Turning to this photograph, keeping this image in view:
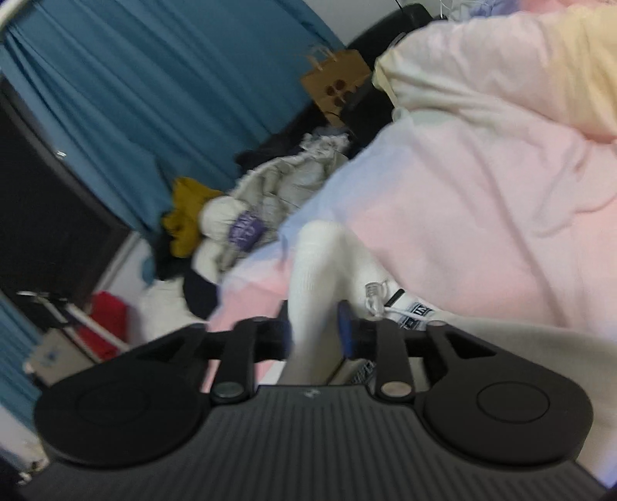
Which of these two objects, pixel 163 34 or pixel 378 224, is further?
pixel 163 34

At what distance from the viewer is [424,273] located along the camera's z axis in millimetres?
174

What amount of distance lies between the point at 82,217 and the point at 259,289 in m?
1.49

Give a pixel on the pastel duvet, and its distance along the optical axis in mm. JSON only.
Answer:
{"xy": [481, 193], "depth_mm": 174}

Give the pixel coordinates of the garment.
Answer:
[316, 270]

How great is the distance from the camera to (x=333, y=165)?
2.841ft

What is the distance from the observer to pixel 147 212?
1076 millimetres

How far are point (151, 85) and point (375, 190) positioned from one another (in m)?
1.35

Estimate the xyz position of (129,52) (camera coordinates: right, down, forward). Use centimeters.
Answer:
(-90.3, -92.6, 95.0)

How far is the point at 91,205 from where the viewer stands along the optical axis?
117.8 centimetres

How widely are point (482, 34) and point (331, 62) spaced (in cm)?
100.0

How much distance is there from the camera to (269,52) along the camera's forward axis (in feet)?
4.06

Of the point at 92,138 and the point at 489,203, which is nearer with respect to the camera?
the point at 489,203

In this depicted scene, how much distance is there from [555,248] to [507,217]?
3.9 cm

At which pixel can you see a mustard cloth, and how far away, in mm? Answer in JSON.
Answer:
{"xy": [185, 220], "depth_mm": 881}

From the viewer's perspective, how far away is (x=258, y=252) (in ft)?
1.03

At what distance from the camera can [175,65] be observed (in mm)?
1076

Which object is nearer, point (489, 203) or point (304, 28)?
point (489, 203)

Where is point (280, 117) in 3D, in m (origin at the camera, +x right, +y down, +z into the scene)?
(-0.170, -0.620, 1.336)

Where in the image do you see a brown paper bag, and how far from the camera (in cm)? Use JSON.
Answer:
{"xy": [335, 85], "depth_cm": 110.7}

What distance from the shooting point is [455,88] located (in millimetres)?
270
